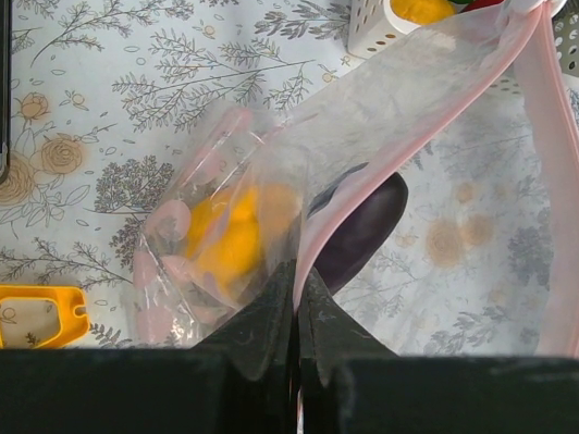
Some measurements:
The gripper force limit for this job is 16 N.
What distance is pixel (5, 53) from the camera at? 31.0 cm
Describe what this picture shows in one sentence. A dark gripper is at the edge of a clear, pink-edged plastic bag with something yellow seen through it, next to a dark purple aubergine on a floral-patterned surface.
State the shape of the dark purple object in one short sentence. It is a smooth, elongated oval.
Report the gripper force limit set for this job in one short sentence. The gripper force limit is 16 N.
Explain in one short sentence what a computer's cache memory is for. Cache memory keeps frequently used data close to the processor so it can be reached quickly.
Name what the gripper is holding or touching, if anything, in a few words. the edge of a clear plastic bag
